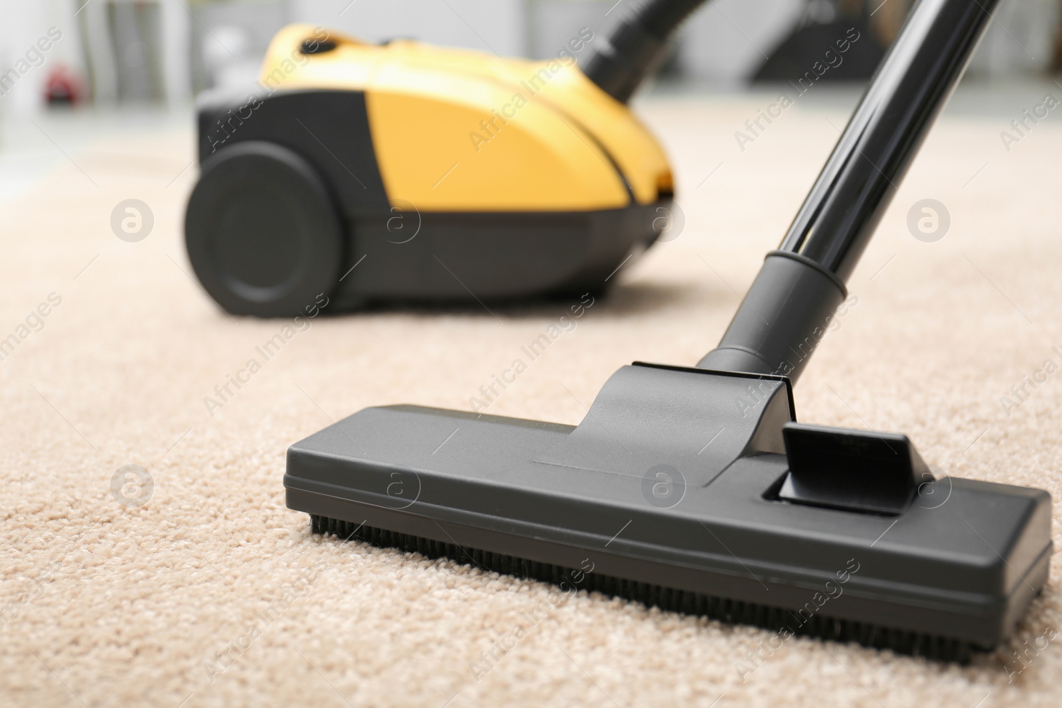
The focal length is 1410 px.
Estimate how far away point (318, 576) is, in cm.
55.1
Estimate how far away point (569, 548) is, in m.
0.526
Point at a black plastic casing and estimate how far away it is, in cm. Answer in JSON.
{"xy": [709, 520], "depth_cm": 50.7}
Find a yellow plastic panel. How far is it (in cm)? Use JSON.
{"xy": [482, 127], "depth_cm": 88.8}
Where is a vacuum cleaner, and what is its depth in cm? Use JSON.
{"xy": [419, 178], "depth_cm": 90.5}
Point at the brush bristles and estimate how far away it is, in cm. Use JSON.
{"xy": [661, 594], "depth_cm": 52.4}
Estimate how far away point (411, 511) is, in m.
0.550
